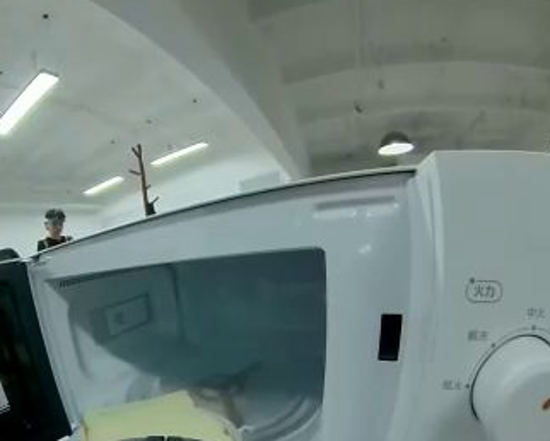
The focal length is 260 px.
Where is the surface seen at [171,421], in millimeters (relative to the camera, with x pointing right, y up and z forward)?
(-71, -156, 150)

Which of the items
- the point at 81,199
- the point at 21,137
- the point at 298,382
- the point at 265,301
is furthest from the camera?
the point at 81,199

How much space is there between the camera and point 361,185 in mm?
128

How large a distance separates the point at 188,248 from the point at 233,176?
17.185ft

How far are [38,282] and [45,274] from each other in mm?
18

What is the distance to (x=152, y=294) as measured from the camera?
1.299ft

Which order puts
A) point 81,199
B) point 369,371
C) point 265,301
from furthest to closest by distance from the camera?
1. point 81,199
2. point 265,301
3. point 369,371

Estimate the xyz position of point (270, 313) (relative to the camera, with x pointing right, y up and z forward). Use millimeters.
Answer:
(-1, -136, 379)

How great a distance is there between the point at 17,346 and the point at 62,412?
0.11m

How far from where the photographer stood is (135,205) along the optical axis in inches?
193.84

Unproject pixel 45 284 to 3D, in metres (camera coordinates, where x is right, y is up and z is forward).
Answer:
(-0.240, -0.054, 0.197)

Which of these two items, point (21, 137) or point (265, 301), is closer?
point (265, 301)

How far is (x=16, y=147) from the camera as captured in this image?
9.483 ft

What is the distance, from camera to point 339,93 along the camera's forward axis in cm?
402.4

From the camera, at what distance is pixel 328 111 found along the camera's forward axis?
14.649ft

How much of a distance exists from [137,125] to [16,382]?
180.90 inches

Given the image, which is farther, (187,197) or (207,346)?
(187,197)

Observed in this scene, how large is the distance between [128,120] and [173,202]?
2.05 meters

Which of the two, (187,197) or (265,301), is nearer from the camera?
(265,301)

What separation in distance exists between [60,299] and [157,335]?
209 mm

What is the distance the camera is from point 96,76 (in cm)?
266.1

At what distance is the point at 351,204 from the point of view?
0.13m

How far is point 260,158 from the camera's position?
521.0 centimetres
